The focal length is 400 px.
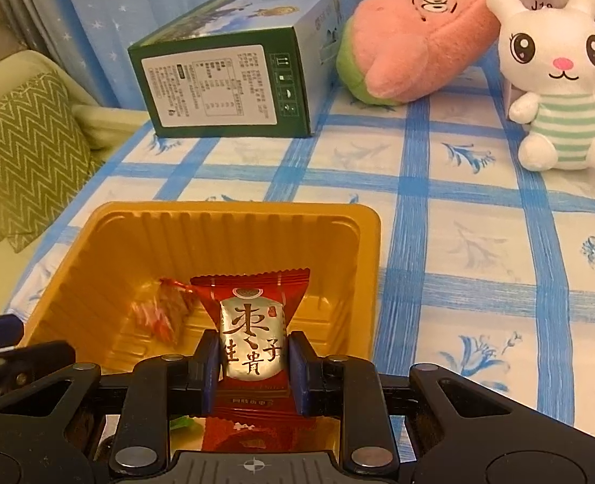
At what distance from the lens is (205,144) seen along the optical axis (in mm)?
455

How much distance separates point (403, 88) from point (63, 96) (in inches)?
40.13

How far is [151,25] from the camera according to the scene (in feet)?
2.983

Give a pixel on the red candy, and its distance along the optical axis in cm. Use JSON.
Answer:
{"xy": [253, 340], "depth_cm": 13.4}

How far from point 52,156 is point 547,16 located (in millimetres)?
1123

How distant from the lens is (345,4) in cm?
63.7

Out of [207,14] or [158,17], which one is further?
[158,17]

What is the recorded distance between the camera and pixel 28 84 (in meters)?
0.903

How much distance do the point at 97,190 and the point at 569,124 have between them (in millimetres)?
505

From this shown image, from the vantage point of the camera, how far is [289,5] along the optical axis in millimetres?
420

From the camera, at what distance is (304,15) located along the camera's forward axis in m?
0.378

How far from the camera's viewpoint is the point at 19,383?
5.30 inches

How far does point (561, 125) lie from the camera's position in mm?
309

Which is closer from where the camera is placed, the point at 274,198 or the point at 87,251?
the point at 87,251

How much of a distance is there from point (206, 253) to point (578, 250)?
303mm

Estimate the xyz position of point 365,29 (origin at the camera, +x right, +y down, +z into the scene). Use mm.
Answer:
(82, -241, 411)

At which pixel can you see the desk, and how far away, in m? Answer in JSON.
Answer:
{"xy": [496, 248], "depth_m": 0.295}

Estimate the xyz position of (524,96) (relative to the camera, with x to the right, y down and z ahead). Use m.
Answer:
(0.227, -0.141, 0.332)

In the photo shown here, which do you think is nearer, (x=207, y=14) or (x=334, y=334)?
(x=334, y=334)
